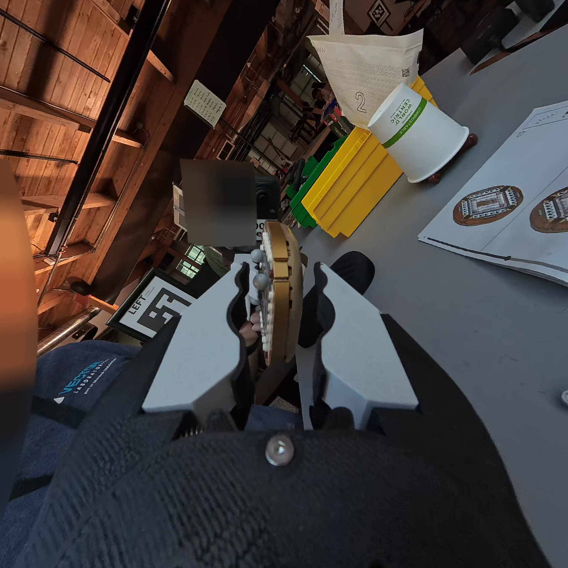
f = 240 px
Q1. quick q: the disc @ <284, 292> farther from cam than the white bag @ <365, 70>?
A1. no

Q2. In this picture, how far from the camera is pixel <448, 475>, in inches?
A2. about 2.0 inches

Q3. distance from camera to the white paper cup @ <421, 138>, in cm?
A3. about 32.0 centimetres

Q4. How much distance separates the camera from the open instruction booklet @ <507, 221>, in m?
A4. about 0.217 metres

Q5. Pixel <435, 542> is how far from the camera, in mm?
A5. about 39 millimetres

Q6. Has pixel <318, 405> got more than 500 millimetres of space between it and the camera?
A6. no

